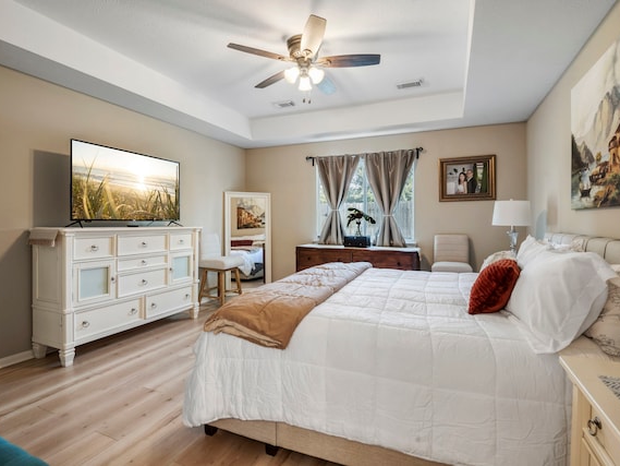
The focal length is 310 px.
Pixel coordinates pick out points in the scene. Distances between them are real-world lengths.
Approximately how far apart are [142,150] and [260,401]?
3428mm

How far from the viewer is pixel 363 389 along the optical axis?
4.59ft

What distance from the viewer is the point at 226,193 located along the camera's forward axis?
5.07 meters

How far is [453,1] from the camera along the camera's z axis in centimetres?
222

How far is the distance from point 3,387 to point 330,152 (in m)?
4.44

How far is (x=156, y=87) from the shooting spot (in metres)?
3.38

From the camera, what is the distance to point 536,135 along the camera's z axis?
345 cm

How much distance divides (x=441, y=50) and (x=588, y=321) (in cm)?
262

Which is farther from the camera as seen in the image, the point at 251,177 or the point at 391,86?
the point at 251,177

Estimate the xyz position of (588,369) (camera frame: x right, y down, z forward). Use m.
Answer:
(0.87, 0.42, 0.95)

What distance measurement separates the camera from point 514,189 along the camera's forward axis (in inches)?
160

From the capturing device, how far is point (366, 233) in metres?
4.91

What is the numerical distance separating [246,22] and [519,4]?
1909mm

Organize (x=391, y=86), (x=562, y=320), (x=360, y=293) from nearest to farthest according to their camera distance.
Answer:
1. (x=562, y=320)
2. (x=360, y=293)
3. (x=391, y=86)

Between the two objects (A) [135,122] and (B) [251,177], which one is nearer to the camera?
(A) [135,122]

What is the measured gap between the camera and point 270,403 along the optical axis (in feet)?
5.09

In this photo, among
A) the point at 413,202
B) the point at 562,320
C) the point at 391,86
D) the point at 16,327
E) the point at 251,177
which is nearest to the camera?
the point at 562,320

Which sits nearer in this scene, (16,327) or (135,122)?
(16,327)

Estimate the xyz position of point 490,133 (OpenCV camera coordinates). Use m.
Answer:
(2.44, -1.34, 4.13)

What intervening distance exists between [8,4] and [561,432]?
4104 millimetres

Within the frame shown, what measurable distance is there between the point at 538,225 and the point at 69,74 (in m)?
4.93

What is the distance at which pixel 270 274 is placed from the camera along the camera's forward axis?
540cm

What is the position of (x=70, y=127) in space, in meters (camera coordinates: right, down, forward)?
(-2.36, -1.04, 3.14)
